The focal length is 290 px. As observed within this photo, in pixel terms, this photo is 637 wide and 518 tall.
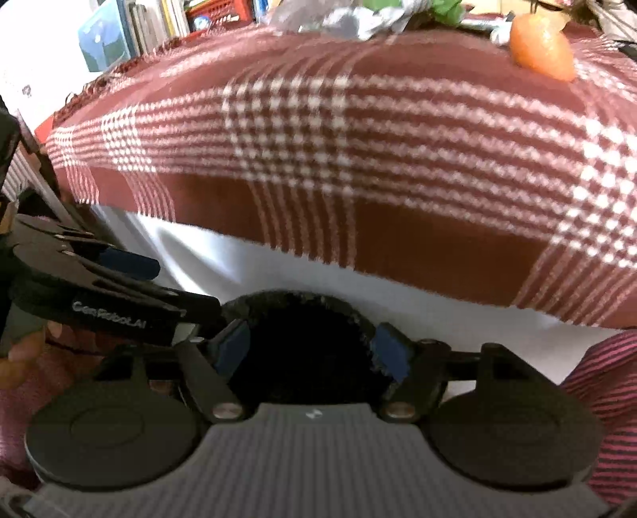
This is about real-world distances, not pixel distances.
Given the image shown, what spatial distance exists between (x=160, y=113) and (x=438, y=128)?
209mm

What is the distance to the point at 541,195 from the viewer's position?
0.361 feet

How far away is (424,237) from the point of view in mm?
168

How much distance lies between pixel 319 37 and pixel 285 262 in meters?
0.255

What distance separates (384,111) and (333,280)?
22.8 centimetres

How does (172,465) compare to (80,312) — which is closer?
(172,465)

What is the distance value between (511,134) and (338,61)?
0.327ft

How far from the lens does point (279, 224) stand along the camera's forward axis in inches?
9.26

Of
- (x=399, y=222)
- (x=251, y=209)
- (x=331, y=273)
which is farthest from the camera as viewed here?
(x=331, y=273)

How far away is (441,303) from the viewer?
26.3 centimetres

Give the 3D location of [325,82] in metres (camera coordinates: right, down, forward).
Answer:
(0.006, -0.088, 0.134)

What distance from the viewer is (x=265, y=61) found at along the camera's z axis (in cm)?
17.6

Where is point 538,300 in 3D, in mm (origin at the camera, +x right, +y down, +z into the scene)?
(148, 31, 154)

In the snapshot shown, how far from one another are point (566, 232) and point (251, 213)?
226 millimetres

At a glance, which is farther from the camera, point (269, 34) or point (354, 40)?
point (269, 34)

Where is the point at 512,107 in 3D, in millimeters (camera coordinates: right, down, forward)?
(86, -64, 96)

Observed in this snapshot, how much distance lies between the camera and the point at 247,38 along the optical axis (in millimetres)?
329

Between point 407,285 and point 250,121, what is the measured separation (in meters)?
0.155

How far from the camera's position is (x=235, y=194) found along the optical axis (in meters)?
0.234

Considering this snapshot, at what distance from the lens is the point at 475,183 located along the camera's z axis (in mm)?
127

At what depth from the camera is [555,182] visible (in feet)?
0.333

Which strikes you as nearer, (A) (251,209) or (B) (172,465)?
(B) (172,465)

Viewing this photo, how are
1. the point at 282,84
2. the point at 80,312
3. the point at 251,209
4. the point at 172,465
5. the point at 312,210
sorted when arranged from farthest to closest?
1. the point at 251,209
2. the point at 312,210
3. the point at 282,84
4. the point at 80,312
5. the point at 172,465
